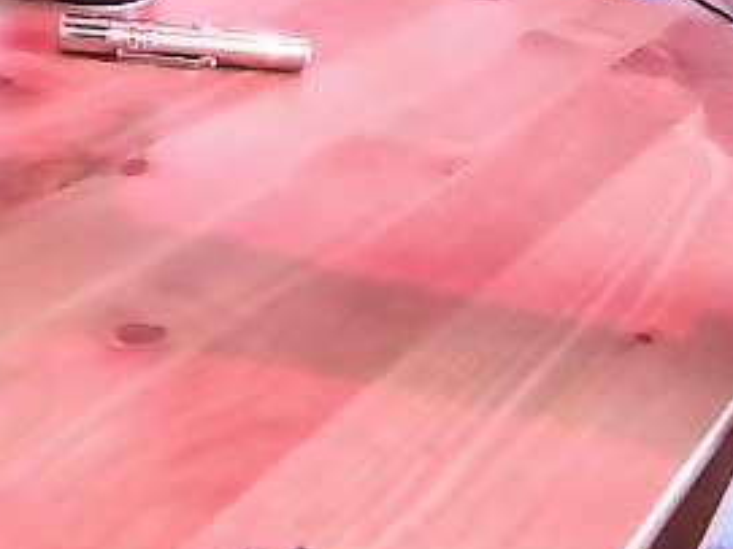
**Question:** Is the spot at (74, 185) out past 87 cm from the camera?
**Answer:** No

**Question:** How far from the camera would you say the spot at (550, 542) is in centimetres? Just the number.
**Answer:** 32.9

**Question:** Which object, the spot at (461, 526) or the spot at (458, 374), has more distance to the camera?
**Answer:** spot at (458, 374)

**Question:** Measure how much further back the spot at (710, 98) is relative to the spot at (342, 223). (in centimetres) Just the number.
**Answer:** 15.4

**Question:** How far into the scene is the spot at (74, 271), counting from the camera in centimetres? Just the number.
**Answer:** 39.3

